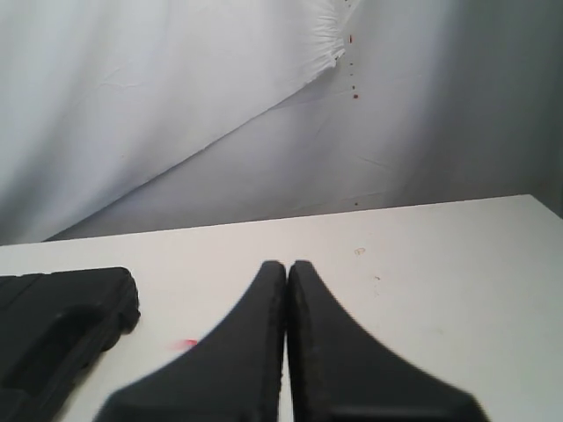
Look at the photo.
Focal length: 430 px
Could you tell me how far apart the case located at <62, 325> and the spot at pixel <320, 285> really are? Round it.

roughly 0.43 m

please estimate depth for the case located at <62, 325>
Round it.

roughly 0.45 m

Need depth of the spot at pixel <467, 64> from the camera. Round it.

roughly 0.88 m

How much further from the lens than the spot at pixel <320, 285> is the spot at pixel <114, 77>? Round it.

roughly 0.82 m

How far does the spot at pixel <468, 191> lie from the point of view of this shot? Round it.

roughly 0.98 m

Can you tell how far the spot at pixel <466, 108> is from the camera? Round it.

roughly 0.91 m

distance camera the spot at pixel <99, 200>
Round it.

roughly 1.04 m

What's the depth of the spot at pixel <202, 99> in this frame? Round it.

roughly 0.93 m

